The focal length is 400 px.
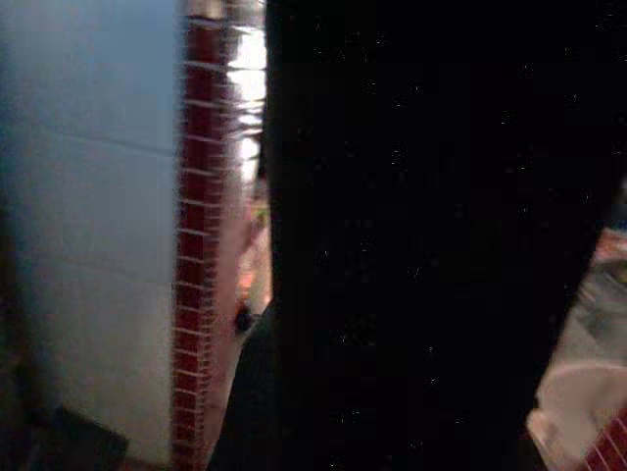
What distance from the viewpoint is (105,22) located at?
0.540 m

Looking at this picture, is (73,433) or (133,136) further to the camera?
(73,433)

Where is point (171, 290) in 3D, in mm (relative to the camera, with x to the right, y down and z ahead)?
(-240, 103, 698)

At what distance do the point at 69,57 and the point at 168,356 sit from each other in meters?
0.534

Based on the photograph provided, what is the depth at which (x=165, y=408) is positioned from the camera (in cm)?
83.9

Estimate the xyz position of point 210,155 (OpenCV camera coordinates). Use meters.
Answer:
(-0.146, -0.111, 0.585)

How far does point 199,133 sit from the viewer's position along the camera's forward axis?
1.878 ft

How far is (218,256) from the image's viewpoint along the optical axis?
2.263ft

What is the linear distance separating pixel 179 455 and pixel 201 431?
11.1 centimetres

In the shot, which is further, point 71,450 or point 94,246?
point 71,450

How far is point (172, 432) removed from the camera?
0.859 meters

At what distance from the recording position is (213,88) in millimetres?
541

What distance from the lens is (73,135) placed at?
0.622m

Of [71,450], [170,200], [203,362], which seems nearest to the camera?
[170,200]

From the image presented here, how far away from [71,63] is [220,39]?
0.775ft

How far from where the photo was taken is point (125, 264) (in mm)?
705

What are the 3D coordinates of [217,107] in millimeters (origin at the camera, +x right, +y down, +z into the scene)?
(-129, -171, 554)

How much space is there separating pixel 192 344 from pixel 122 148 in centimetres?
36.3

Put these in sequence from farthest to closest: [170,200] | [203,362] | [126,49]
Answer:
[203,362] → [170,200] → [126,49]

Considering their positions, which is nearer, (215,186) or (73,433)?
(215,186)

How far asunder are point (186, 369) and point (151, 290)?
0.564 ft

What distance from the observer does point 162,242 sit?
667 millimetres

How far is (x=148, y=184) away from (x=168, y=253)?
12.0 cm
